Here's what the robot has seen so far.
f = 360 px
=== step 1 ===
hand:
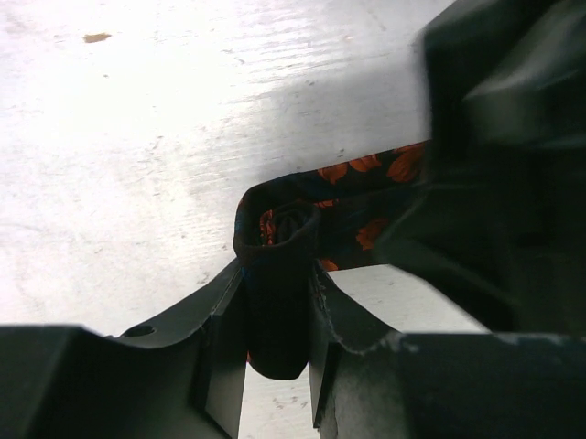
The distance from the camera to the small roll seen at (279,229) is 16.8 centimeters.
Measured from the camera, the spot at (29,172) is 18.6 centimeters away.
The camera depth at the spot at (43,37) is 16.5 centimeters.
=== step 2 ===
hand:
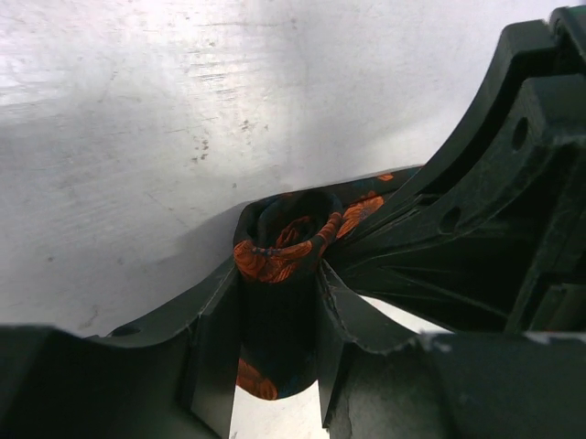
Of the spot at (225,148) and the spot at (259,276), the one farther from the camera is the spot at (225,148).
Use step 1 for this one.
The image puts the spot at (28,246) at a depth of 20.0 centimeters.
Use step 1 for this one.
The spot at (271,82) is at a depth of 17.1 centimeters.
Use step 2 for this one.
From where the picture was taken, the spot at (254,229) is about 15.4 centimeters away.
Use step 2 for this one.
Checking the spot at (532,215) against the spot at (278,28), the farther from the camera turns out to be the spot at (278,28).
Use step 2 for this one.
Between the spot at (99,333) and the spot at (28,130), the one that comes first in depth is the spot at (28,130).
